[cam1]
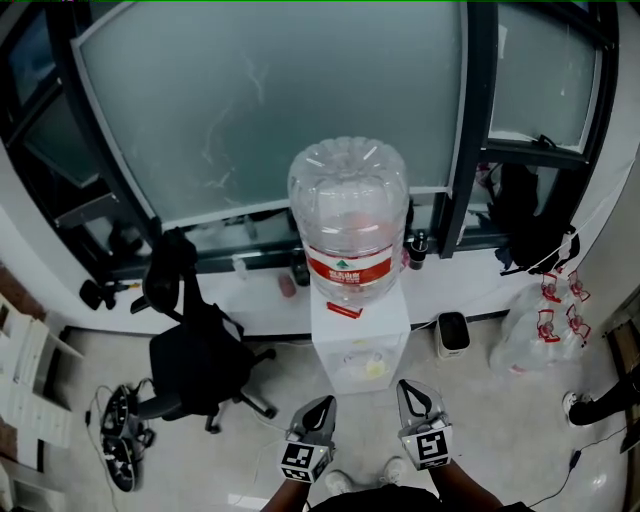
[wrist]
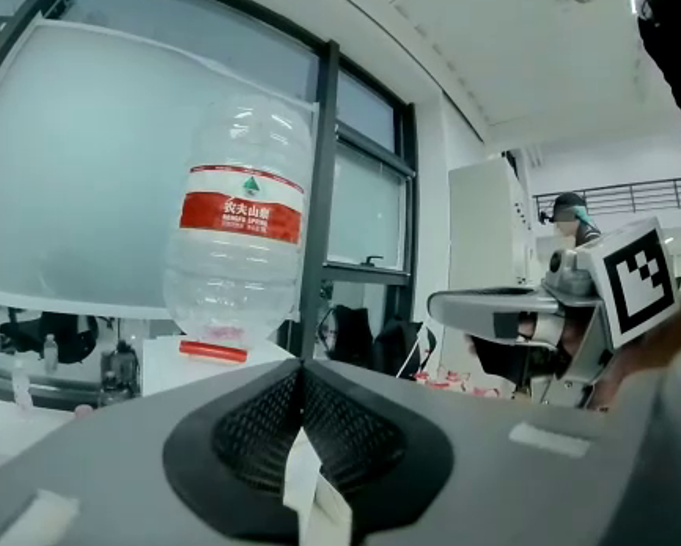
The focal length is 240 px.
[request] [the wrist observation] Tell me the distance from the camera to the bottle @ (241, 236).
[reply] 0.301 meters
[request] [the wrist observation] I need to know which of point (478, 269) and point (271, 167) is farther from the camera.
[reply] point (478, 269)
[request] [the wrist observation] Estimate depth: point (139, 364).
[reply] 0.786 meters
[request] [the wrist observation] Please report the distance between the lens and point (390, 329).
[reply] 1.366 meters
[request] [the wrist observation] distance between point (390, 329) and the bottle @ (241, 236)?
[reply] 1.206 meters
